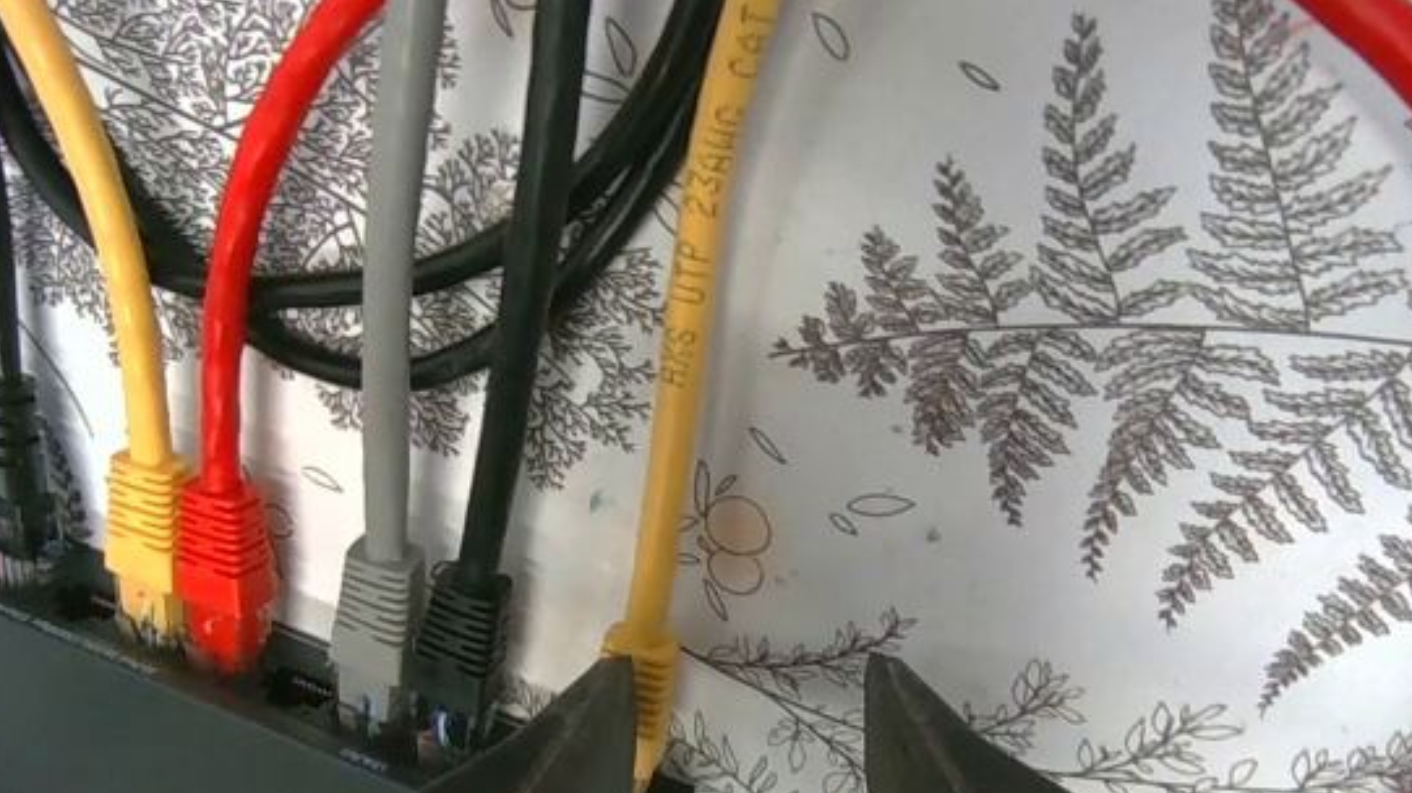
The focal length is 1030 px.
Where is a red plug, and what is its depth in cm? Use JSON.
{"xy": [225, 564], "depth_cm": 16.6}
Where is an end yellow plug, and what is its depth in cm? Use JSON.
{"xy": [144, 491], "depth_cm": 16.5}
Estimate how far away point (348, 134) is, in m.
0.144
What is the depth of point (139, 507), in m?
0.167
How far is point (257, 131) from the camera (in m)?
0.141
